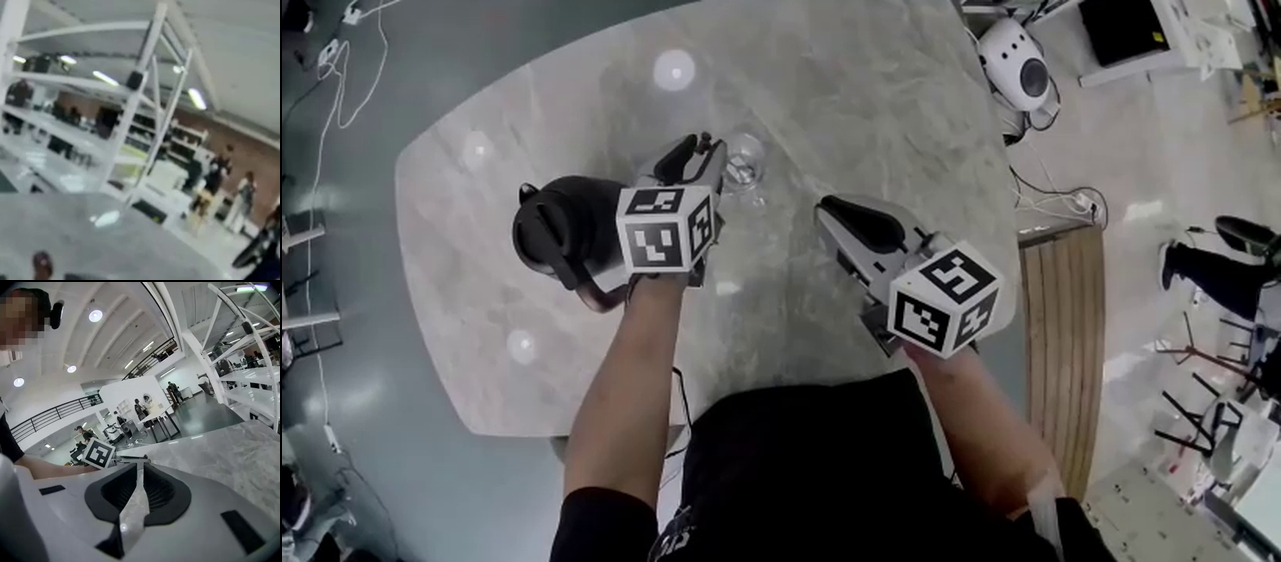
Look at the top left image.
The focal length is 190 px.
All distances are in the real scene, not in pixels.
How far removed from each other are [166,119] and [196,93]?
11.671 feet

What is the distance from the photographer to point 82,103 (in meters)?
7.017

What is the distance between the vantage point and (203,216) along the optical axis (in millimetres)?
3851

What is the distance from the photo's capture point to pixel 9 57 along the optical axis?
2.087 m

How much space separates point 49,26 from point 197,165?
4881mm

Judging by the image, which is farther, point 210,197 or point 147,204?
point 210,197

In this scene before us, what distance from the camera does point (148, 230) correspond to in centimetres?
45.6

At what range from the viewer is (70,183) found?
1.557 metres

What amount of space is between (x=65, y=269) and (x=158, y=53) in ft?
5.327

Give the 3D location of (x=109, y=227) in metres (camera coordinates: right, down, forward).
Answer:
(-0.051, 0.176, 0.381)

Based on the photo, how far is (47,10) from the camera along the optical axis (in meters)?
2.819

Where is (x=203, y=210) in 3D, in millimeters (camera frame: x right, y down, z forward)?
(1322, 1326, 4110)

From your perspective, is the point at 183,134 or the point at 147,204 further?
the point at 183,134

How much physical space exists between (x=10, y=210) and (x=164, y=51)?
59.57 inches

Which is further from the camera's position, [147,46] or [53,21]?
[53,21]

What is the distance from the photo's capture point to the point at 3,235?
0.200m

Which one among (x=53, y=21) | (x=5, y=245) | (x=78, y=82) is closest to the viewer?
(x=5, y=245)

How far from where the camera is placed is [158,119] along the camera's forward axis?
1.535m

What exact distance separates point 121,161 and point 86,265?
1096mm

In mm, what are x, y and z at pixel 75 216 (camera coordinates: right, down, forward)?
(-115, 150, 352)

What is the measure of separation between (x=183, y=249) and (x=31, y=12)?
4327 millimetres

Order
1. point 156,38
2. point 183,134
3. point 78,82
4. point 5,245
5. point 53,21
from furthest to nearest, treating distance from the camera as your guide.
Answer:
1. point 183,134
2. point 53,21
3. point 78,82
4. point 156,38
5. point 5,245

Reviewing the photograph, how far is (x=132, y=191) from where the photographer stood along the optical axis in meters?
1.676
